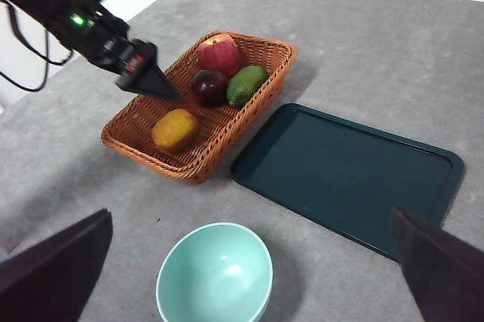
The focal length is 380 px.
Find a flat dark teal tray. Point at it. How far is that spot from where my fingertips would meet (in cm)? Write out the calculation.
Where the fingertips would meet: at (253, 220), depth ≈ 12.3 cm
Flat dark teal tray: at (348, 175), depth ≈ 48.8 cm
Forward = object depth - fingertip depth = 48.8 - 12.3 = 36.5 cm
Right of the fingertips ≈ 12.4 cm
Down from the fingertips ≈ 3.0 cm
Straight-line distance = √(forward² + right² + down²) = √(36.5² + 12.4² + 3.0²) = 38.7 cm
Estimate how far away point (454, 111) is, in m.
0.528
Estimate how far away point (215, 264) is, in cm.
43.1
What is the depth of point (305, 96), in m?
0.611
